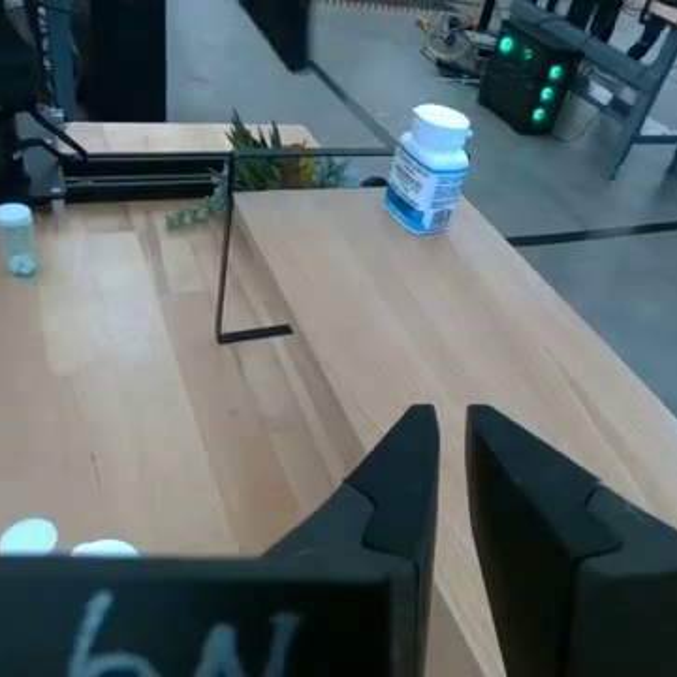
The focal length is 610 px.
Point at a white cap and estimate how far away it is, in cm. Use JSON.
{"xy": [440, 128], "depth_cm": 41.5}
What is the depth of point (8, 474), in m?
0.40
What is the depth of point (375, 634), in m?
0.04
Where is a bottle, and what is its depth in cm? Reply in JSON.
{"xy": [429, 170], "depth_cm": 42.6}
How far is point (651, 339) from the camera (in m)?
2.27
